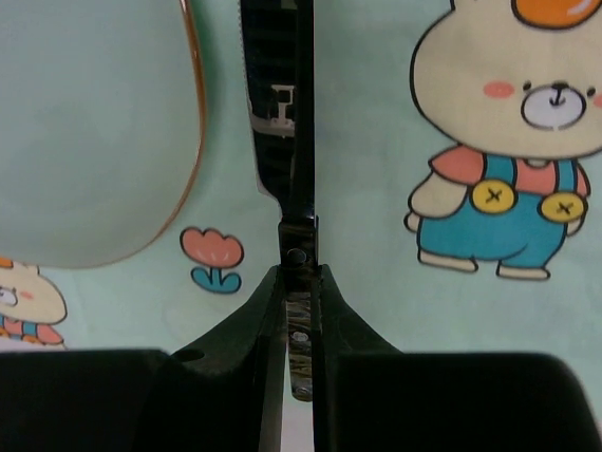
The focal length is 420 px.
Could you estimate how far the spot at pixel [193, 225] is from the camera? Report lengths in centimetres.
Depth: 20.1 centimetres.

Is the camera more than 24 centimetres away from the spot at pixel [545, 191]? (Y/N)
N

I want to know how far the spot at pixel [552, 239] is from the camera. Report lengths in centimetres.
About 15.9 centimetres.

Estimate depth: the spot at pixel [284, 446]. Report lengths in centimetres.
Roughly 8.9 centimetres from the viewpoint.

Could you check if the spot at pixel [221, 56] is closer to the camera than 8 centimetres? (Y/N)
N

